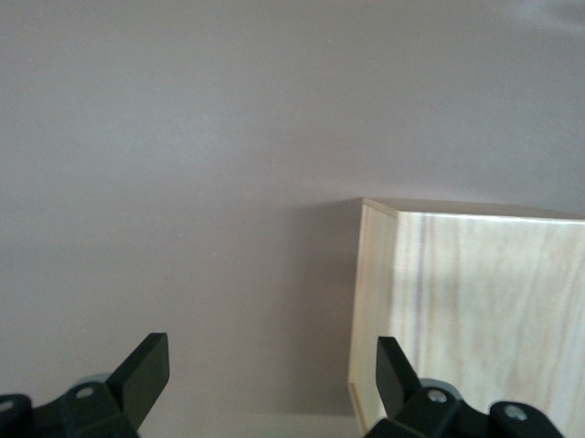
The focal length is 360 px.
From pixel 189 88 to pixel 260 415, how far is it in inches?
23.60

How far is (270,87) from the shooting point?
0.58 m

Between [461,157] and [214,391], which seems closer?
[461,157]

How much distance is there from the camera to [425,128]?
1.929ft

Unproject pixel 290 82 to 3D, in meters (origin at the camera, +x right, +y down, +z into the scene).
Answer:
(-0.008, -0.229, 0.576)

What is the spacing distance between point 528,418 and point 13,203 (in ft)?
2.46

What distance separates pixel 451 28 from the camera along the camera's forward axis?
0.57 m

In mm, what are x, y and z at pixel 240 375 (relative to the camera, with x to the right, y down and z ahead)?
(-100, 281, 649)

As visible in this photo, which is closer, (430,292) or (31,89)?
(430,292)

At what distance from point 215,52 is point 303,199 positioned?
278mm

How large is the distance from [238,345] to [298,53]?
51.4 centimetres

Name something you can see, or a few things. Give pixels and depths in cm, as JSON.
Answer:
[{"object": "cabinet", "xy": [467, 320], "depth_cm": 41.0}]

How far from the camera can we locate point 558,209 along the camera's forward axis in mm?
608

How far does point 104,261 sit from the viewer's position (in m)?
0.62

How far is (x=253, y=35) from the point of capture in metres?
0.57

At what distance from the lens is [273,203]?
0.60m

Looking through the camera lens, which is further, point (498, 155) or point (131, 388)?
point (498, 155)

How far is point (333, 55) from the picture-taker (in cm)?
57.1
